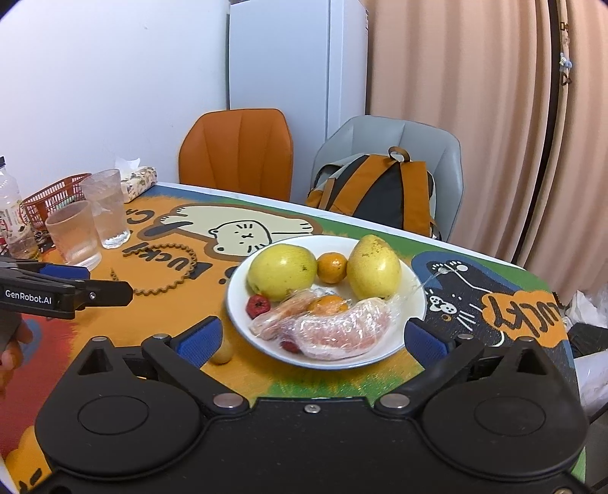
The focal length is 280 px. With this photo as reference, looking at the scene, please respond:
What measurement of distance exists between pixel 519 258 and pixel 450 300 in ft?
4.620

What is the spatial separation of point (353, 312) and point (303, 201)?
0.993 m

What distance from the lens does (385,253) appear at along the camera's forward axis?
0.973ft

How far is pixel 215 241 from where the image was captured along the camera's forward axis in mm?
438

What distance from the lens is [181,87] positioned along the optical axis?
91.5 centimetres

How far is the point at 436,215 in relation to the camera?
27.30 inches

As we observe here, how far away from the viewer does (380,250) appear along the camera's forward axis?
298 millimetres

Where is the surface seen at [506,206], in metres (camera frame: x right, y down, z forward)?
(1.023, -0.231, 1.225)

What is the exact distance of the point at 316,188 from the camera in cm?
81.2

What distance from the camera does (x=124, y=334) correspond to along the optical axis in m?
0.260

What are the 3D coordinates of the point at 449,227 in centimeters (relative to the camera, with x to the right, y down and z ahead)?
(36.4, -6.2, 68.8)

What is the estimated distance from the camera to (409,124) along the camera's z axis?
0.806 meters

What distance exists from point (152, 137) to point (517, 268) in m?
1.165

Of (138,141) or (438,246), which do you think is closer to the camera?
(438,246)

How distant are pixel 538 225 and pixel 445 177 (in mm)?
984

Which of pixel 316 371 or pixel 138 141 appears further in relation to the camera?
pixel 138 141

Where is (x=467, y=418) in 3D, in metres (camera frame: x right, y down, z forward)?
(0.033, 0.035, 0.045)

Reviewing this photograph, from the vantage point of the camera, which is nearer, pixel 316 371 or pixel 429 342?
pixel 429 342

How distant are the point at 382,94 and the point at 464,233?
34.33 inches

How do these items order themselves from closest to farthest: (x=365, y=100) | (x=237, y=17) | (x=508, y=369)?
(x=508, y=369)
(x=237, y=17)
(x=365, y=100)

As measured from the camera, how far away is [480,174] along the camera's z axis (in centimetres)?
123.7

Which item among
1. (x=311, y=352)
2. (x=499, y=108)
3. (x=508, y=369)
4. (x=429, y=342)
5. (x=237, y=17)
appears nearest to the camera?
(x=508, y=369)

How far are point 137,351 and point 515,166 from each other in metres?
1.565
